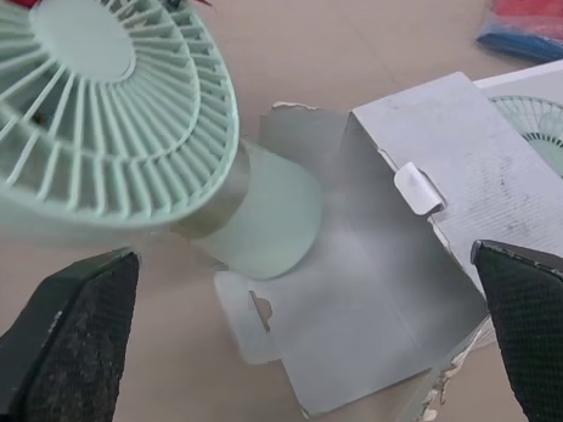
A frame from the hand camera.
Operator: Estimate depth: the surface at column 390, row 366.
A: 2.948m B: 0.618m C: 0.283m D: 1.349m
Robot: C: 0.283m
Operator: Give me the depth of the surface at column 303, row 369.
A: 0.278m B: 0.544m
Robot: A: 0.278m
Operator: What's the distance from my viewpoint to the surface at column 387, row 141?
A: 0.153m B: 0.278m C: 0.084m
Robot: B: 0.278m
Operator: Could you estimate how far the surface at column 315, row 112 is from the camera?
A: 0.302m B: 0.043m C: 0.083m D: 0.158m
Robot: A: 0.302m
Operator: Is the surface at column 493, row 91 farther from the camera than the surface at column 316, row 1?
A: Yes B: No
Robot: B: No
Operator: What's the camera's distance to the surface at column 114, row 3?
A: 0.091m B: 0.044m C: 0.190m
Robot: C: 0.190m
